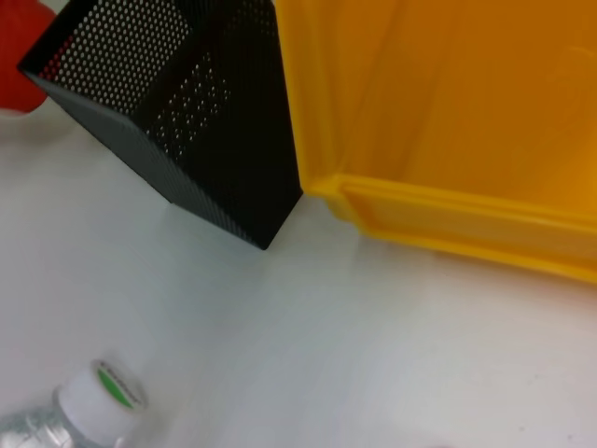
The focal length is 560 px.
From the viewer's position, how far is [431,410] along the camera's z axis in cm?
21.6

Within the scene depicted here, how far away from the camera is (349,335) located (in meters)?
0.240

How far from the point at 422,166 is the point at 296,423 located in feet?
0.405

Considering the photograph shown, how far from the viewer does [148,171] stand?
254 mm

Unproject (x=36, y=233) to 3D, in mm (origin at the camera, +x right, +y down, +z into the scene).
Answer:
(-157, 5, 335)

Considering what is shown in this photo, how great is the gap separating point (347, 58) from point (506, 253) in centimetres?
9.3

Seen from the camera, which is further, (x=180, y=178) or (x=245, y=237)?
(x=245, y=237)

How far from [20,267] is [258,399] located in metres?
0.174

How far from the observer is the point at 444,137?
258 millimetres

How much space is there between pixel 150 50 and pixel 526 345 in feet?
0.671

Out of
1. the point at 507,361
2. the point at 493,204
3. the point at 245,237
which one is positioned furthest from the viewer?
the point at 245,237

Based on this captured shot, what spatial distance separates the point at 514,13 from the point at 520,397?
169 mm

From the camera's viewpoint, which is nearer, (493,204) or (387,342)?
(493,204)

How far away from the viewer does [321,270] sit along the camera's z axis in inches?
10.20

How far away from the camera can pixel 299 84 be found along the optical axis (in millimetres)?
181

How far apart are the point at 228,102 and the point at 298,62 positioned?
1.86 inches

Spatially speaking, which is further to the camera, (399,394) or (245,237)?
(245,237)

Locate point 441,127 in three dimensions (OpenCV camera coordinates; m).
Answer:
(0.063, -0.045, 0.259)

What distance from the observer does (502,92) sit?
257 millimetres

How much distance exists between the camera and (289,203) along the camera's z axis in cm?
27.3

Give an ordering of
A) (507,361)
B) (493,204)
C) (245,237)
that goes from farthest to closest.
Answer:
(245,237), (507,361), (493,204)

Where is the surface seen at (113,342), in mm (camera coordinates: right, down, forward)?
(-94, 58, 281)

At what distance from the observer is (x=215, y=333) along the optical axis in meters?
0.263
